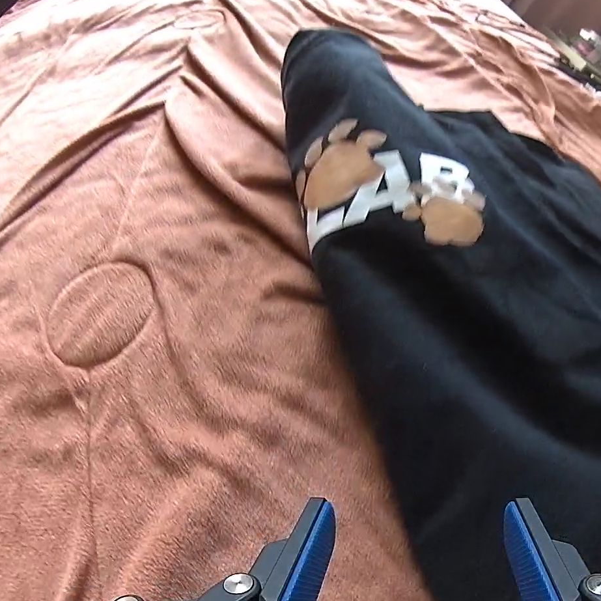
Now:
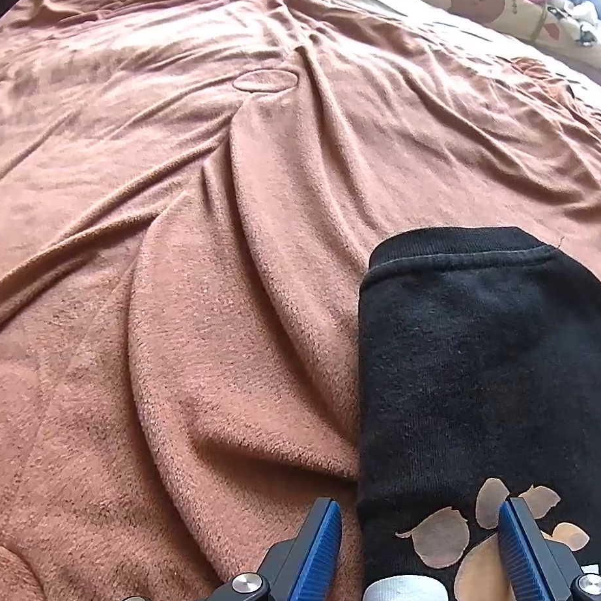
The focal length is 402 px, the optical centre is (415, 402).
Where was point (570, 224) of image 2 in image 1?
[440, 80]
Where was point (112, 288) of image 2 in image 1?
[154, 136]
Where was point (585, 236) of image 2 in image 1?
[452, 86]
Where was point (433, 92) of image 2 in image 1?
[325, 8]
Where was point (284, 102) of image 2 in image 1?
[220, 31]
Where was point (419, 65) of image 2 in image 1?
out of view
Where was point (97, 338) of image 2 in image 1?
[157, 156]
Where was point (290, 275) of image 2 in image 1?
[268, 114]
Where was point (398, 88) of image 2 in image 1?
[299, 10]
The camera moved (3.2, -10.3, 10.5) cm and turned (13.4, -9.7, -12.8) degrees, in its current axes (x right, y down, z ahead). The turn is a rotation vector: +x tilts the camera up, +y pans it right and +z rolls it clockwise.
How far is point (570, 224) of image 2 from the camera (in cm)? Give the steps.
In image 1: (440, 80)
Lens distortion: too large to triangulate
Depth by eye: about 28.6 cm
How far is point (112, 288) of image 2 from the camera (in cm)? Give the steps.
In image 1: (154, 136)
Lens distortion: too large to triangulate
Depth by eye: about 12.7 cm
